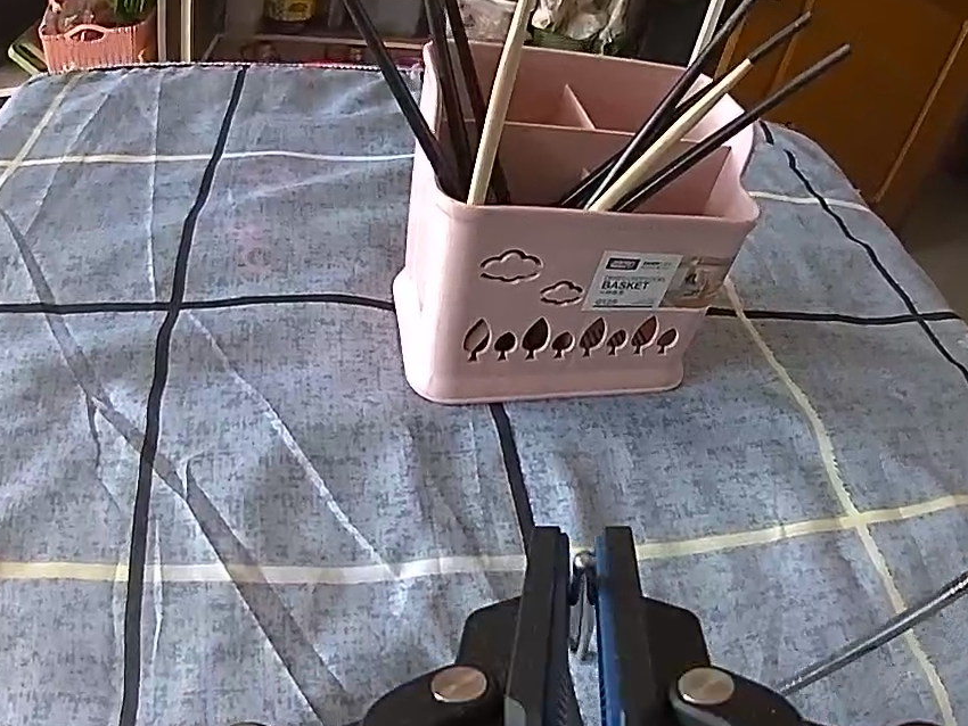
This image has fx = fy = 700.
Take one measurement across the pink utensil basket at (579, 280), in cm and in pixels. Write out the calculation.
True span: about 17.2 cm
Edges: (555, 398), (603, 59)
Apparent span = sqrt((603 - 555)^2 + (398 - 59)^2) = 342 px
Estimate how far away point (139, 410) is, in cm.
27.0
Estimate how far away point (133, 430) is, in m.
0.263
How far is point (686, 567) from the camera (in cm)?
29.8
